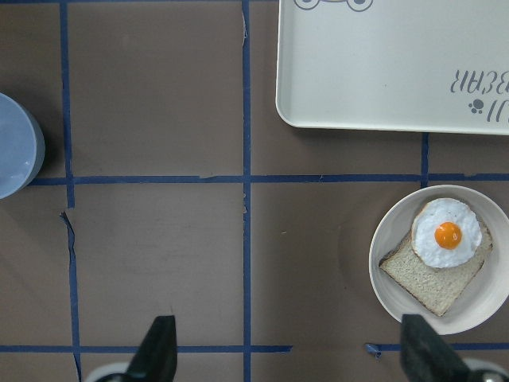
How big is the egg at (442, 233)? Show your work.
True size ≈ 9.2 cm
Edge pixels: (411, 233), (481, 233)
Size in pixels = 481 − 411 = 70 px
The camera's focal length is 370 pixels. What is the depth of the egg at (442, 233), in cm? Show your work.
Depth = focal length × true size / size in pixels = 370 × 9.2 / 70 = 48.6 cm
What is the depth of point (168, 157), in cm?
50.0
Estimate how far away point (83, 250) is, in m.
0.509
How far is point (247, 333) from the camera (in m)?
0.518
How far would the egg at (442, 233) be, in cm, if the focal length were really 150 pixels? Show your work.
Depth = focal length × true size / size in pixels = 150 × 9.2 / 70 = 19.7 cm
